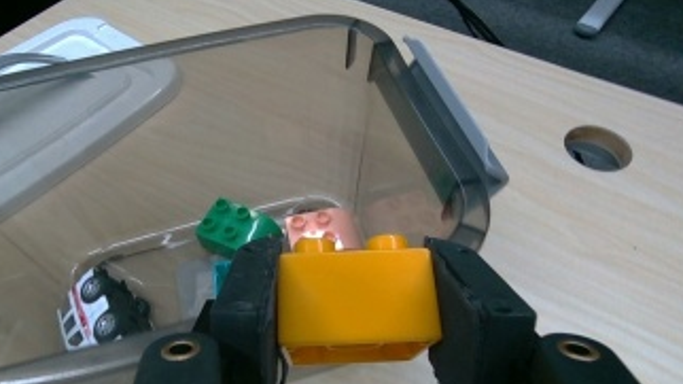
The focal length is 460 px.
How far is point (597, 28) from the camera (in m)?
1.45
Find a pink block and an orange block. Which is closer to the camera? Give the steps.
Pink block: pixel (321, 223), depth ≈ 29.6 cm
Orange block: pixel (359, 298), depth ≈ 9.3 cm
Compare the depths: 9.3 < 29.6
Answer: orange block
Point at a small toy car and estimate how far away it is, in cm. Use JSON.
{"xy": [98, 302], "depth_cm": 24.8}
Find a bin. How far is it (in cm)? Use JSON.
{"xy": [416, 85], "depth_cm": 21.0}
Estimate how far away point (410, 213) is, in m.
0.23
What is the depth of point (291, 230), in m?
0.29
